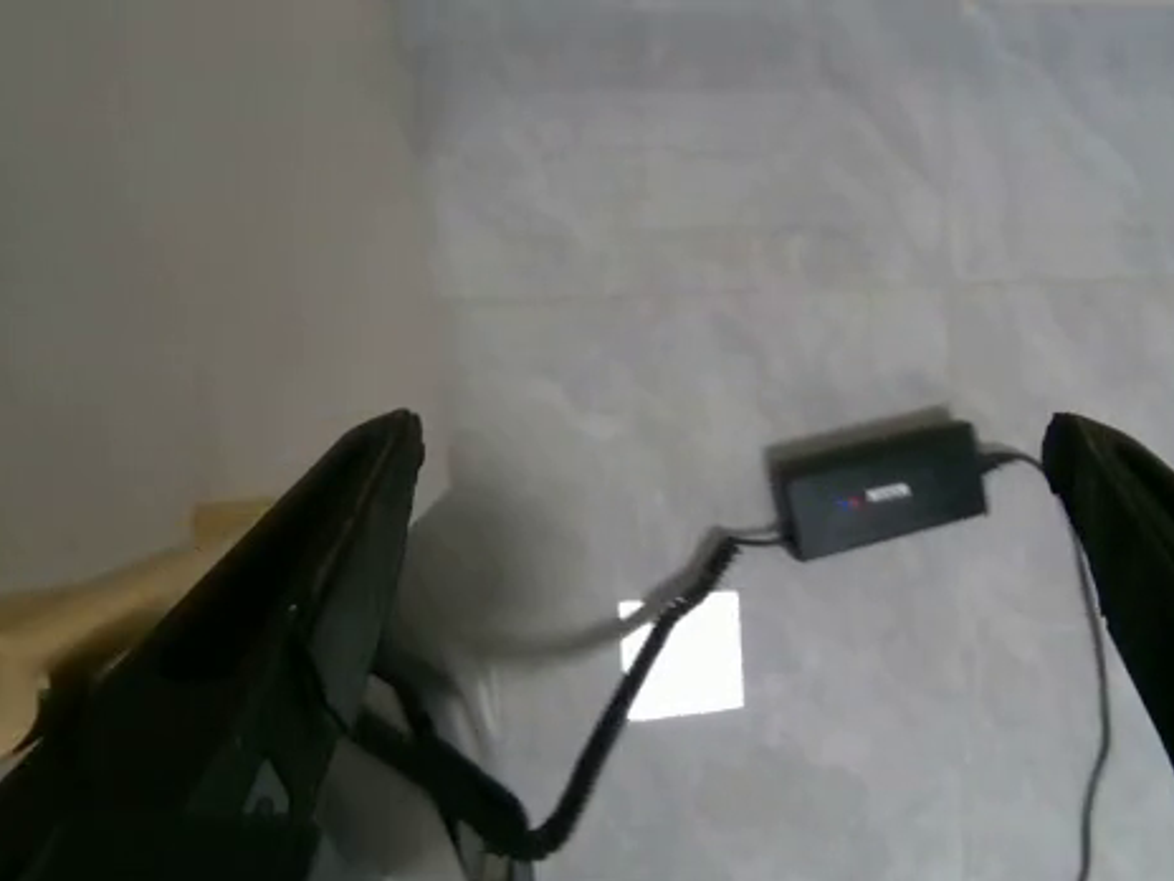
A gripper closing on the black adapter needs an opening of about 0.100 metres.
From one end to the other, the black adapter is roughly 0.203 metres.
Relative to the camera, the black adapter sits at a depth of 0.790 metres.
